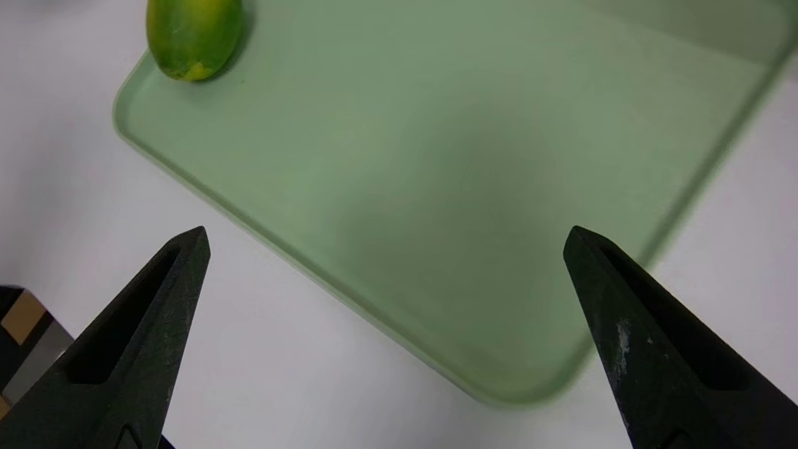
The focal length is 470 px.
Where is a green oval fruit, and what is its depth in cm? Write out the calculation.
Pixel: (192, 26)
Opposite edges: (148, 40), (238, 40)
Size in the image = 238 - 148 = 90 px
Actual size ≈ 6.0 cm
Depth = focal length · actual size / size in the image = 470 · 6.0 / 90 = 31.3 cm
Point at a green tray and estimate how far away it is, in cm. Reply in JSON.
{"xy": [416, 132], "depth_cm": 29.2}
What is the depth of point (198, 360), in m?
0.307
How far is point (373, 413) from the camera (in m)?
0.264
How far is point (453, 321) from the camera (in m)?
0.260
